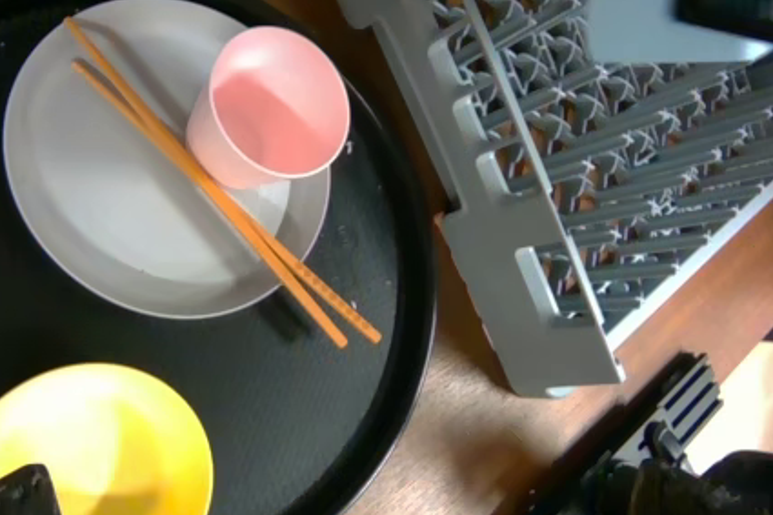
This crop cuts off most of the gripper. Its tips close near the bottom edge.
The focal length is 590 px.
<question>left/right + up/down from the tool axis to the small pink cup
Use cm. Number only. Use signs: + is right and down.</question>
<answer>(-4.7, -0.3)</answer>
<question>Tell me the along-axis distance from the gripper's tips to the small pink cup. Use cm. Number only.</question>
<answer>28.1</answer>
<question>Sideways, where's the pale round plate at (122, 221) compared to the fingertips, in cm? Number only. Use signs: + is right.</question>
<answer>-12.9</answer>
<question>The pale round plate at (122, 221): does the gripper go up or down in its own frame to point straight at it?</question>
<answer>down</answer>
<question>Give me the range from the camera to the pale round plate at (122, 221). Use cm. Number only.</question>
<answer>33.8</answer>
